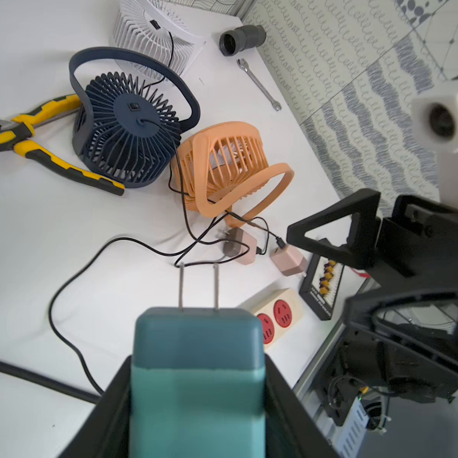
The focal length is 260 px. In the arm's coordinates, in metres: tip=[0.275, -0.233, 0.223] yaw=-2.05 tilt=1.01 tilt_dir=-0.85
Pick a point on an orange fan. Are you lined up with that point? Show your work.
Orange fan: at (226, 170)
Spot straight below the gripper: (197, 368)
Gap right in the image ≈ 0.118 m
Gap up in the image ≈ 0.208 m
Image right, in the arm's axes = (cos(yaw), sin(yaw)) = (cos(-2.05), sin(-2.05)) = (-0.461, -0.887)
Image up, in the arm's axes = (-sin(yaw), cos(yaw)) = (0.887, -0.461)
Move = gap right × image right + gap up × image up = 0.118 × (-0.461, -0.887) + 0.208 × (0.887, -0.461) = (0.130, -0.201) m
New position = tip + move = (0.275, -0.233) + (0.130, -0.201) = (0.405, -0.434) m
Distance to move = √(0.130² + (-0.201)²) = 0.239 m
Lined up (within 0.02 m)? 0.239 ≥ 0.02, so no
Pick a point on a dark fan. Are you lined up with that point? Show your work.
Dark fan: at (129, 129)
Spot straight below the gripper: (197, 368)
Gap right in the image ≈ -0.008 m
Gap up in the image ≈ 0.230 m
Image right, in the arm's axes = (cos(yaw), sin(yaw)) = (cos(-2.05), sin(-2.05)) = (-0.461, -0.887)
Image up, in the arm's axes = (-sin(yaw), cos(yaw)) = (0.887, -0.461)
Move = gap right × image right + gap up × image up = -0.008 × (-0.461, -0.887) + 0.230 × (0.887, -0.461) = (0.208, -0.099) m
New position = tip + move = (0.275, -0.233) + (0.208, -0.099) = (0.483, -0.332) m
Distance to move = √(0.208² + (-0.099)²) = 0.230 m
Lined up (within 0.02 m)? 0.230 ≥ 0.02, so no
